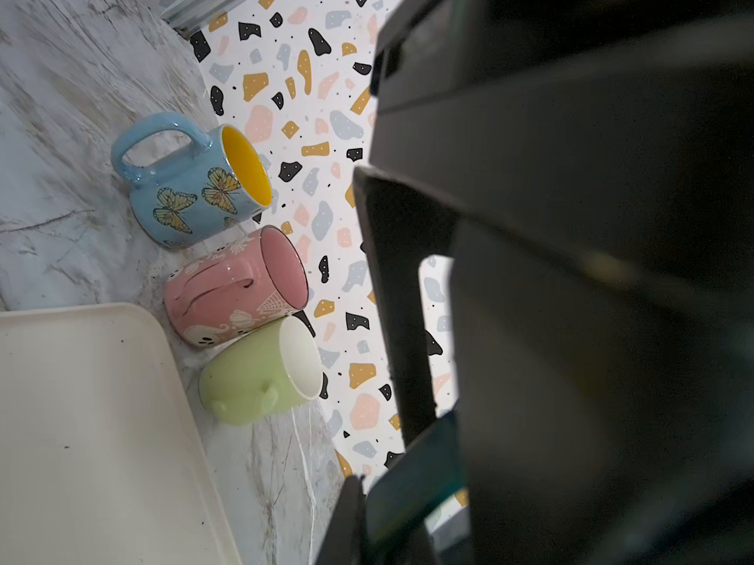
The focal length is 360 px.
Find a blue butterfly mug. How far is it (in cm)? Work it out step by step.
Location: (203, 189)
Edges: (130, 198), (250, 143)
Apparent span = sqrt((250 - 130)^2 + (198 - 143)^2) = 132 px
Actual span ≈ 12.9 cm
Distance = focal length * actual span / apparent span = 360 * 12.9 / 132 = 35.2 cm
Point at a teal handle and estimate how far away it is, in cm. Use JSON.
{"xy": [160, 122], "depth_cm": 30.5}
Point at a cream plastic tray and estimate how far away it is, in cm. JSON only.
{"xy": [56, 505], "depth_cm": 21.6}
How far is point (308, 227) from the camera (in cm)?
62.9
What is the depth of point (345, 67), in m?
0.600
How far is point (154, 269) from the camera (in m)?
0.360
